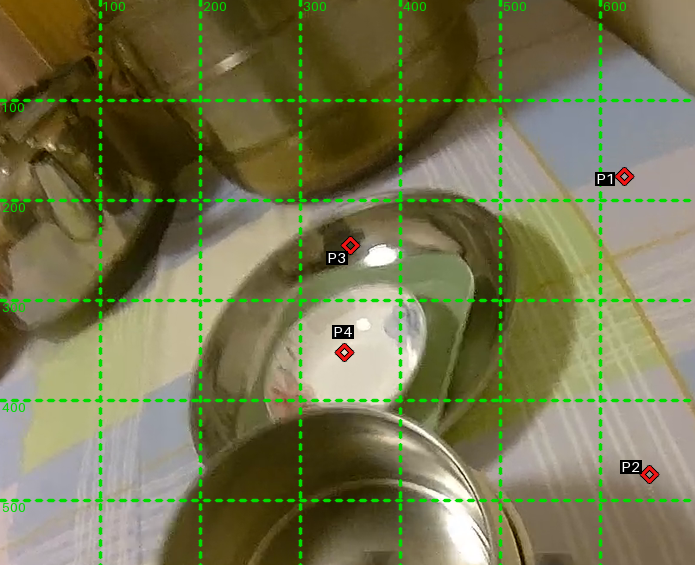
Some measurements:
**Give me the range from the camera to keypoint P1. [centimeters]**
37.5 centimetres

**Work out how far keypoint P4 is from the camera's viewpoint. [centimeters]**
38.9 centimetres

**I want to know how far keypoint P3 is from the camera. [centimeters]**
41.7 centimetres

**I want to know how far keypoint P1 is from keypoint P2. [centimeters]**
20.3 centimetres

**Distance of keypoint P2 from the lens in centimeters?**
24.6 centimetres

